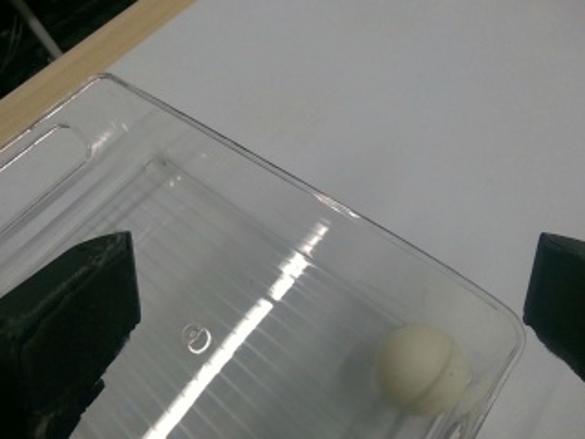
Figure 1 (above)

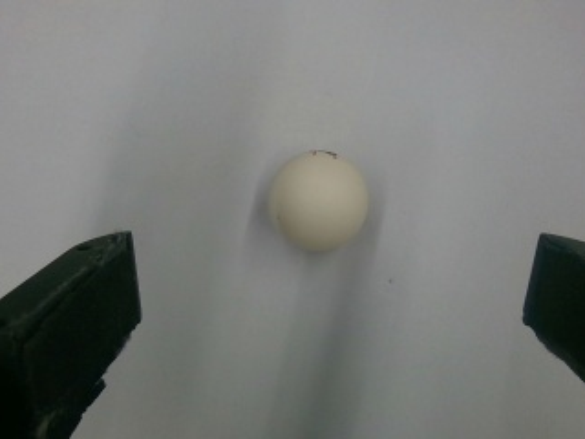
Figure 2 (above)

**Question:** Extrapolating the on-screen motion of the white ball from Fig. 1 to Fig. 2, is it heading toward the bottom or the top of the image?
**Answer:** The top

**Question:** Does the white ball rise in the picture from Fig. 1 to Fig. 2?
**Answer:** Yes

